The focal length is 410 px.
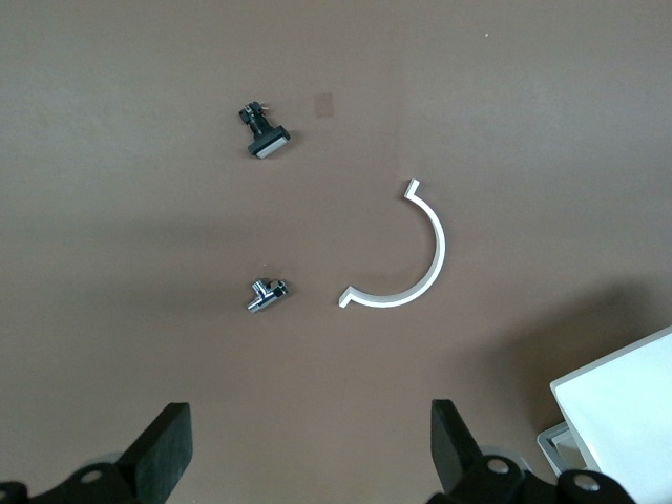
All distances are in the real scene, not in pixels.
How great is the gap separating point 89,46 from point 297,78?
0.262m

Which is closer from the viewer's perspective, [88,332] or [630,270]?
[630,270]

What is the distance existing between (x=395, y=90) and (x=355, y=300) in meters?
0.279

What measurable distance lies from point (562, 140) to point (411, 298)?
0.280 metres

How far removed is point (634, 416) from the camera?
0.425 metres

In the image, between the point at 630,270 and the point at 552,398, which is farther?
the point at 552,398

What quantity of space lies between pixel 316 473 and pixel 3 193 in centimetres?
59.8

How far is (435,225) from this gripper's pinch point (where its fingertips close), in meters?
0.402

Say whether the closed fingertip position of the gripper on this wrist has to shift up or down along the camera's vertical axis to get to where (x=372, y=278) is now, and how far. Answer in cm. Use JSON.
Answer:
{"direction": "up", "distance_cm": 3.2}

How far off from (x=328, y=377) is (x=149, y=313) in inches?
10.69

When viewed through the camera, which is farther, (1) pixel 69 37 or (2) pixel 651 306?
(2) pixel 651 306

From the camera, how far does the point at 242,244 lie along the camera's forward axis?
0.552m

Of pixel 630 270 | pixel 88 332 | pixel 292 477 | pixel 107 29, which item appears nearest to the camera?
pixel 107 29

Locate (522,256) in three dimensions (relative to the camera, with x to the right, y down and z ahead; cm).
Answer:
(24.8, 0.0, 54.8)

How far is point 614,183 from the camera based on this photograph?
0.525 m

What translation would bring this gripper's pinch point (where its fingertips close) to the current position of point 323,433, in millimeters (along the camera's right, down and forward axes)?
(-13, 204, 448)

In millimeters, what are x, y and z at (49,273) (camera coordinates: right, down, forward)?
(-407, 24, 567)

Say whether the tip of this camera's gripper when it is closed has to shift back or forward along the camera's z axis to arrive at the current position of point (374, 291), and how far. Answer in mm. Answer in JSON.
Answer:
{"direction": "forward", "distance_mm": 399}

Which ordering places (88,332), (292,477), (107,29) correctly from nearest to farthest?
(107,29) → (88,332) → (292,477)

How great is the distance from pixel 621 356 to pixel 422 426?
0.295 meters

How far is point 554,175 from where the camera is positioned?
1.721ft

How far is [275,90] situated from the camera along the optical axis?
50.9cm

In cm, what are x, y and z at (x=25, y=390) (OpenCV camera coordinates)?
(-47.1, 20.1, 60.7)

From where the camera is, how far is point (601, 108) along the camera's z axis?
50.5cm

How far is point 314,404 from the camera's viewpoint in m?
0.603

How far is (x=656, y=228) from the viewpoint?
0.536m

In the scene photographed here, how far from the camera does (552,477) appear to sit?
62.1cm
